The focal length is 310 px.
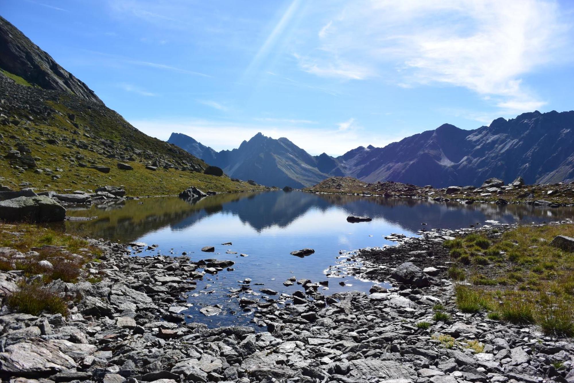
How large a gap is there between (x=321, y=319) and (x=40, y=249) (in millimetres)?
20751

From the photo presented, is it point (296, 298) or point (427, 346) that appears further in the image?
point (296, 298)

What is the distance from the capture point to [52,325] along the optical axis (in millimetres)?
12977

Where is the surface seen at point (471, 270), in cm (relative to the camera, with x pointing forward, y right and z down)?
(2769, 1634, 697)

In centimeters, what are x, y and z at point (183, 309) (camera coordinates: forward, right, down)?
(1895, -628, 717)

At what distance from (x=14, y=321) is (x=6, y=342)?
2.30 meters

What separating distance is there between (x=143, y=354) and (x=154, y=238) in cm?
3216

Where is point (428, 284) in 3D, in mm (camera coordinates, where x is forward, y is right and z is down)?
(23969, 10845, 7090)

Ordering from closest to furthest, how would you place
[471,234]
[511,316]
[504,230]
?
[511,316], [471,234], [504,230]

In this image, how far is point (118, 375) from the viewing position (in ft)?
33.1

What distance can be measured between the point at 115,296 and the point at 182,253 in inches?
648

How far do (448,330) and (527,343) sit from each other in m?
2.87

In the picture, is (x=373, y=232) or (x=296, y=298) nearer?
(x=296, y=298)

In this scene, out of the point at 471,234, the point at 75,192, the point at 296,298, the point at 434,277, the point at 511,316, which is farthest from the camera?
the point at 75,192

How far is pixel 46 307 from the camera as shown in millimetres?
14078

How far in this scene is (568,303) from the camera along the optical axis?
16.8 metres

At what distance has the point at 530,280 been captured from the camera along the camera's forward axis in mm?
22312

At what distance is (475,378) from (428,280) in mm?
14978

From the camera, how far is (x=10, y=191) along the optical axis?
1688 inches

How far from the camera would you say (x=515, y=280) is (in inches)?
896

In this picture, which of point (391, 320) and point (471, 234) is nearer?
point (391, 320)

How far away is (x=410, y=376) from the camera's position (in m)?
10.3

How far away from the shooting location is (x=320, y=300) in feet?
69.7
